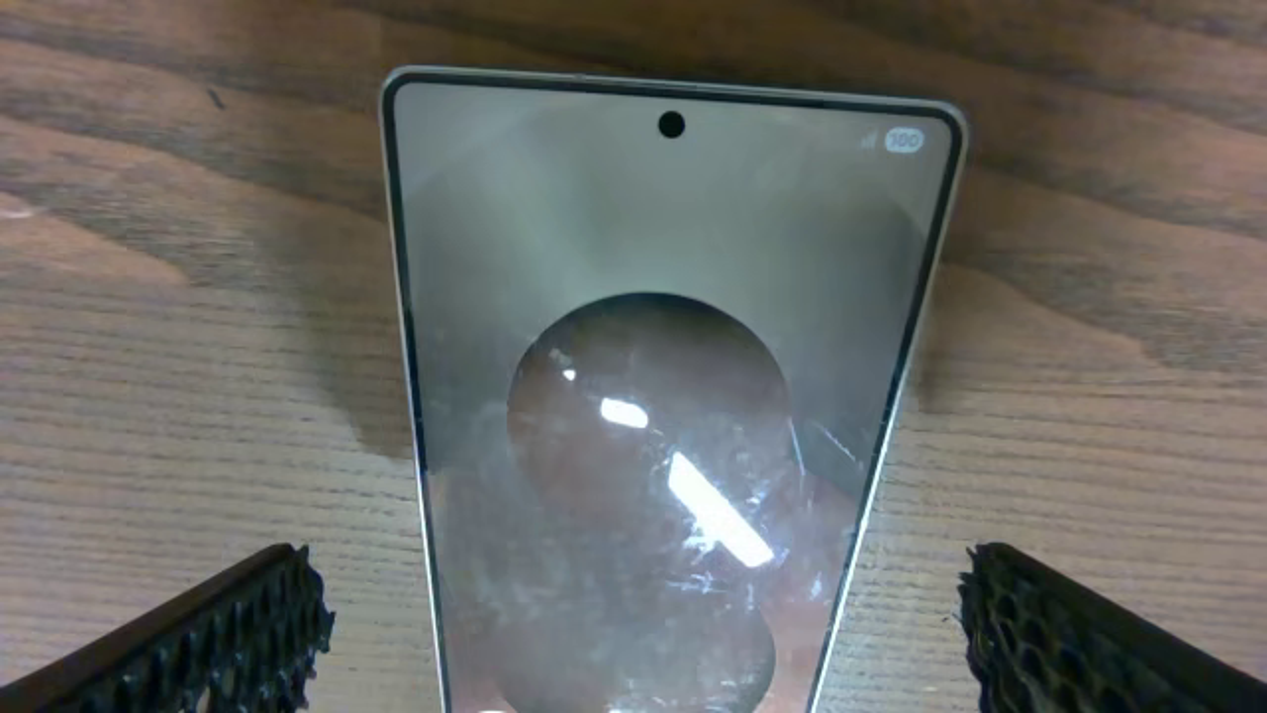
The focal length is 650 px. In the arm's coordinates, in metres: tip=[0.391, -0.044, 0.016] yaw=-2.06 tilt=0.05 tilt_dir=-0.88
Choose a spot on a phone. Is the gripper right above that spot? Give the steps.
Phone: pixel (666, 236)
Spot straight below the gripper: (631, 505)
Error right in the picture ≈ 0.006 m
Error up in the picture ≈ 0.047 m
Picture right, in the arm's axes = (cos(yaw), sin(yaw)) = (cos(-2.06), sin(-2.06)) = (-0.470, -0.883)
Picture up, in the arm's axes = (-sin(yaw), cos(yaw)) = (0.883, -0.470)
Move = error right × picture right + error up × picture up = 0.006 × (-0.470, -0.883) + 0.047 × (0.883, -0.470) = (0.039, -0.027) m
Goal = tip + move = (0.391, -0.044) + (0.039, -0.027) = (0.430, -0.071) m
Length of the move = √(0.039² + (-0.027)²) = 0.047 m
Lined up (within 0.02 m)? 0.047 ≥ 0.02, so no
